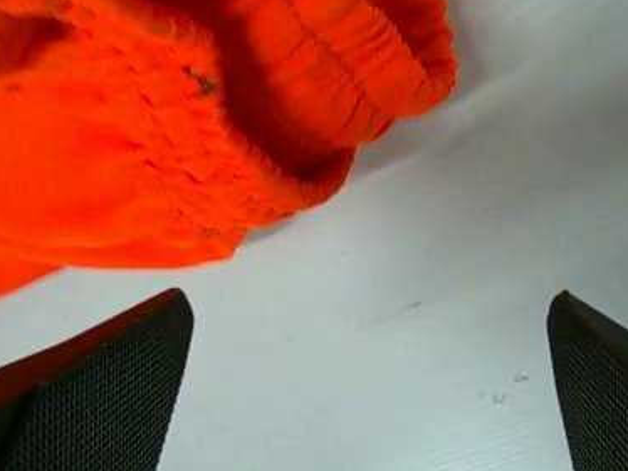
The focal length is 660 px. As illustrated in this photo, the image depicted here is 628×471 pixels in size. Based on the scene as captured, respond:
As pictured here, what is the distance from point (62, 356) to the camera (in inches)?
4.29

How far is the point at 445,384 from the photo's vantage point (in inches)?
10.61

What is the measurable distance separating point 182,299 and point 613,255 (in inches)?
5.62

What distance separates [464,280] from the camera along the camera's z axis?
0.237 m

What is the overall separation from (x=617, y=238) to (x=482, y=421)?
10.8 centimetres

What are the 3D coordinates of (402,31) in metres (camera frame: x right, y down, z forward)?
(0.024, -0.055, 0.175)

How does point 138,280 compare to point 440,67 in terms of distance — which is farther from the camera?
point 138,280

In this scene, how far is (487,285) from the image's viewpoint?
0.235 metres

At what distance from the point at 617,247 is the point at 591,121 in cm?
4.6

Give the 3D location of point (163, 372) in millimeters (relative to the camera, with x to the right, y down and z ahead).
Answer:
(-30, 28, 140)

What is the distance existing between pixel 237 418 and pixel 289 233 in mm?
122

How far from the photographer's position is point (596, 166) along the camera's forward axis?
0.196m

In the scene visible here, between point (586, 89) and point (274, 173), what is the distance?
94 millimetres

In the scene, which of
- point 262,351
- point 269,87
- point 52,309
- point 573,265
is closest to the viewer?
point 269,87

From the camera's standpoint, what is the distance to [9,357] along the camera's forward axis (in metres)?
0.364

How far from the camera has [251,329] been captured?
0.951 feet

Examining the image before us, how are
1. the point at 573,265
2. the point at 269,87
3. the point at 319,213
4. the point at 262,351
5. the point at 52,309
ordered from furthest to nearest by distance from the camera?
the point at 52,309 > the point at 262,351 > the point at 319,213 > the point at 573,265 > the point at 269,87

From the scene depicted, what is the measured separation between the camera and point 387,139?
0.711 feet

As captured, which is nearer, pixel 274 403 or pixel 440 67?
pixel 440 67

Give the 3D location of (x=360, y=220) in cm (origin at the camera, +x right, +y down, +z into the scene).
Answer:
(1.7, -0.6, 23.8)

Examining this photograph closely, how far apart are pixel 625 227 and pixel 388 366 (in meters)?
0.115

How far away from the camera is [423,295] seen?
248 millimetres
